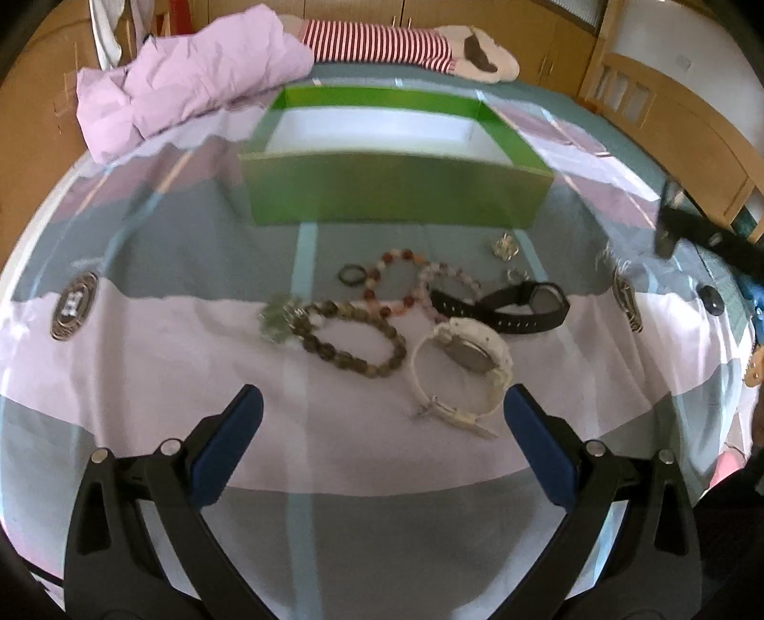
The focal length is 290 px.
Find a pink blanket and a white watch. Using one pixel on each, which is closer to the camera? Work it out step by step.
Pink blanket: pixel (192, 85), depth ≈ 33.7 cm
White watch: pixel (471, 343), depth ≈ 16.2 cm
Depths: 16.2 < 33.7
Closer to the camera: white watch
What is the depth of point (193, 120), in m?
0.376
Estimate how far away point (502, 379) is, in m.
0.164
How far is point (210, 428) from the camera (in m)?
0.073
